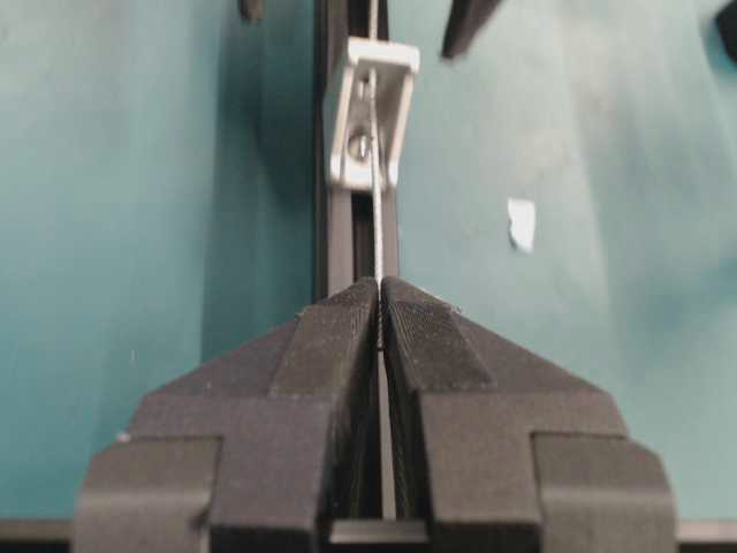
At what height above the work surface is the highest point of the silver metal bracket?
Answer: 6.4 centimeters.
